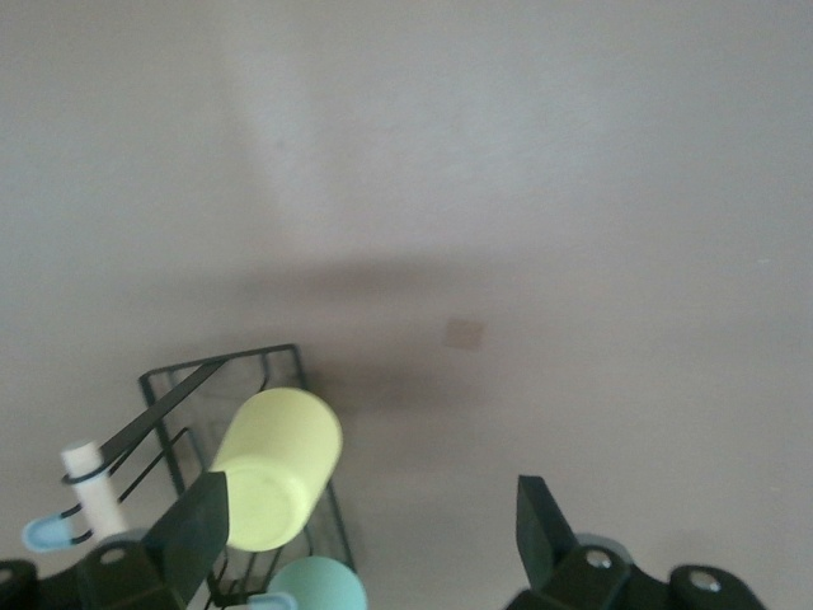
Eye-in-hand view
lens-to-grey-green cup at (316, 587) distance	13.2 in.
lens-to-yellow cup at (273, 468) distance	10.2 in.
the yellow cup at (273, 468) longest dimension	4.0 in.
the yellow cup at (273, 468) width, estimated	2.6 in.
